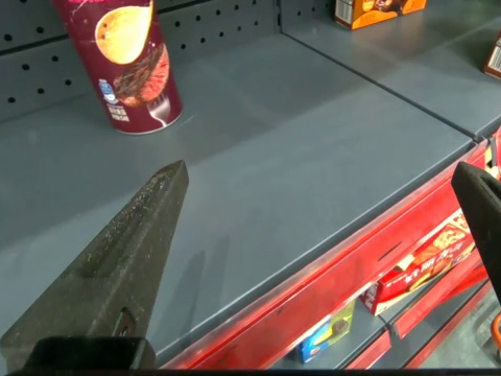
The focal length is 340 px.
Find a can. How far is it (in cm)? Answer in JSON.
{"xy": [113, 29], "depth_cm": 23.8}
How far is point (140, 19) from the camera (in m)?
0.243
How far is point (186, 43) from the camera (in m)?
0.366
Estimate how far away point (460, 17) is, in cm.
43.3
